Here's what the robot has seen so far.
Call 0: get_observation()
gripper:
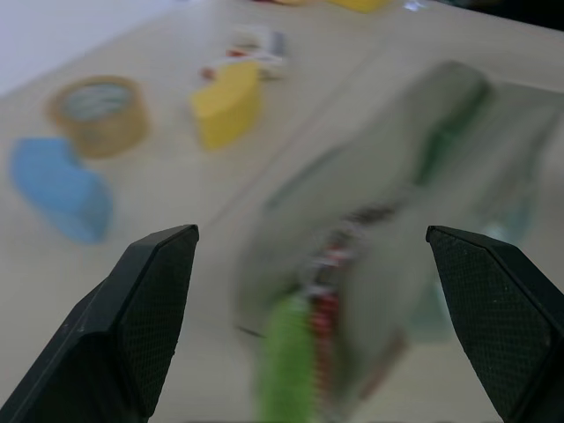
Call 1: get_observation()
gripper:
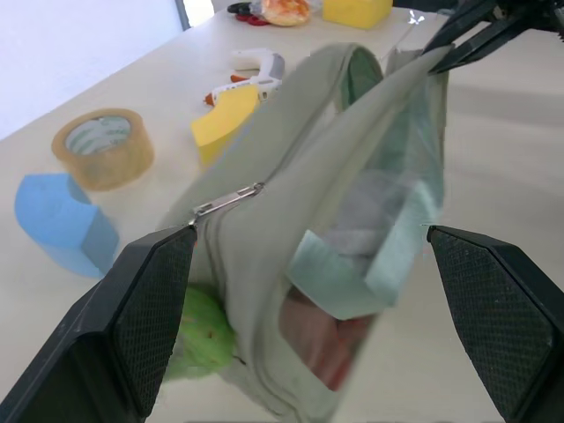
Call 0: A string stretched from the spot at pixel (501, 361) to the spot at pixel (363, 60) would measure 52.4 centimeters.
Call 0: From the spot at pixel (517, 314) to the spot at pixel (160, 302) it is 7.1 centimeters.
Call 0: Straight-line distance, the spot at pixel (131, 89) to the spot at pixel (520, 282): 44.2 centimeters.
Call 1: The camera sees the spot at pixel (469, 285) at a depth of 8.2 centimeters.
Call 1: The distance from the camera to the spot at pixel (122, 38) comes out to 79.4 centimeters.
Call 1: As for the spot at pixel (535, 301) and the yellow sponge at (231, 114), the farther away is the yellow sponge at (231, 114).
